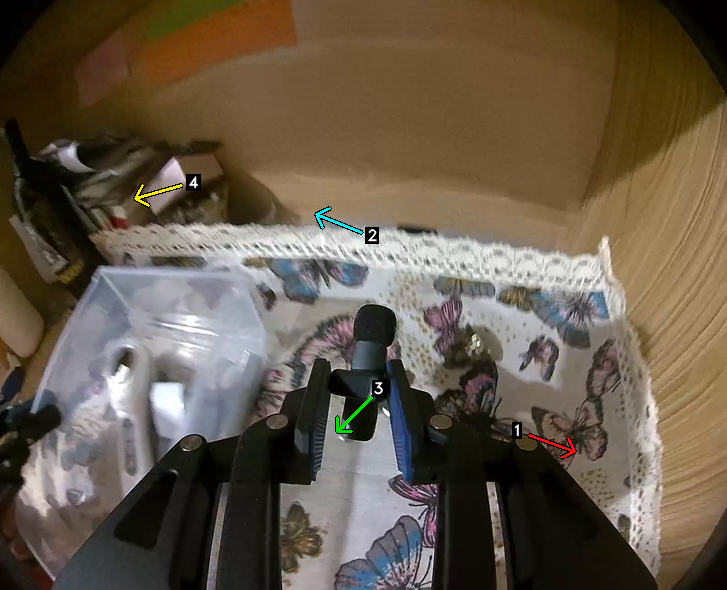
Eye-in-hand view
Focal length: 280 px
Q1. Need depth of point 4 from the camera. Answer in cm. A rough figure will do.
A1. approx. 23 centimetres

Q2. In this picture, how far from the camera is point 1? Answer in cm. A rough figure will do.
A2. approx. 13 centimetres

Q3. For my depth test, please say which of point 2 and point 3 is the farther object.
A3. point 2

